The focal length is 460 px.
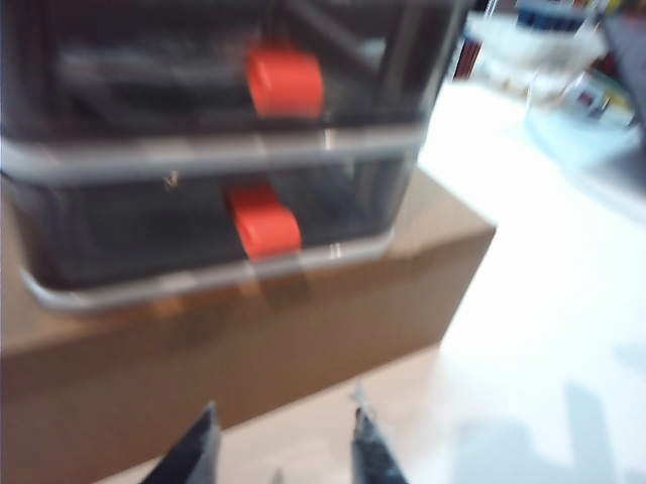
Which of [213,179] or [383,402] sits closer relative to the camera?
[213,179]

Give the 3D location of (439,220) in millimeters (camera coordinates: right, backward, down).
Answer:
(53, -224, -11)

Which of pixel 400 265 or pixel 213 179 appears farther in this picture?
pixel 400 265

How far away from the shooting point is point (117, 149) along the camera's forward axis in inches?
4.74

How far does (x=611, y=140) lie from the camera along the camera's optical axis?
633mm

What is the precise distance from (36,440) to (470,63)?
2.368 feet

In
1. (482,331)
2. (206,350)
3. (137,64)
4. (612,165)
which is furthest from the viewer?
(612,165)

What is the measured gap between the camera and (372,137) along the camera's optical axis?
0.159 meters

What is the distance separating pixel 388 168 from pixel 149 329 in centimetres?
10.2

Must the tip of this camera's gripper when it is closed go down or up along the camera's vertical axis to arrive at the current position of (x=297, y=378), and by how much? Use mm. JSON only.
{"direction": "down", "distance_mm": 27}

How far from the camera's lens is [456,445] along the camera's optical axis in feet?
0.744

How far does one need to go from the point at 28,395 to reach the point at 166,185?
0.082m

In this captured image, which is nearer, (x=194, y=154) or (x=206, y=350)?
(x=194, y=154)

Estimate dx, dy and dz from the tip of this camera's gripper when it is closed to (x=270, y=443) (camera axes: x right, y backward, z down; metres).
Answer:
(-0.019, -0.117, 0.054)

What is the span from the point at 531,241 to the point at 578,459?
201mm

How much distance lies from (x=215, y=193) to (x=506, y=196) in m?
0.372

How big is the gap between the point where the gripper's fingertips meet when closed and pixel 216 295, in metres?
0.077

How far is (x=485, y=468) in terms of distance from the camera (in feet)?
0.719

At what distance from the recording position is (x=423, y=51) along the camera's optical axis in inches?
5.97

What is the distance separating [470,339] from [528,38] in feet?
1.836

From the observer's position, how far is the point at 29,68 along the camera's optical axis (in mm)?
104

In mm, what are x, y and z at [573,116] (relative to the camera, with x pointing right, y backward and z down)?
(361, -686, -189)

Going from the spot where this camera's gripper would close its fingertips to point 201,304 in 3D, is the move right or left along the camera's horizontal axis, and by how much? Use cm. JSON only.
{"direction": "left", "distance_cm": 3.6}

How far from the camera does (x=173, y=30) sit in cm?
11.4

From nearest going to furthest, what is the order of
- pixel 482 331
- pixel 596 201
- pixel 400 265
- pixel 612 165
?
pixel 400 265 → pixel 482 331 → pixel 596 201 → pixel 612 165

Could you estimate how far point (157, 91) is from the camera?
11.9 cm

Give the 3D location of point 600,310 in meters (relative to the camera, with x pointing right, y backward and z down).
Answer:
(0.194, -0.333, 0.048)
